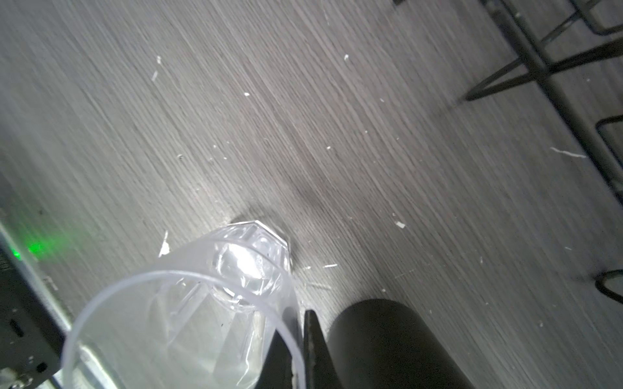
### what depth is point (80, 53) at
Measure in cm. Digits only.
15.3

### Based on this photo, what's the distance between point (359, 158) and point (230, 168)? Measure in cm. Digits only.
8.9

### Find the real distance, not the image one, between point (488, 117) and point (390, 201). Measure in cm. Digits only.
7.8

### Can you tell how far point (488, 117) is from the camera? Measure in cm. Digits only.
13.9

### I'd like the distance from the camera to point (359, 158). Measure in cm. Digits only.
14.7

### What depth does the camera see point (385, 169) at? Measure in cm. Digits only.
14.7

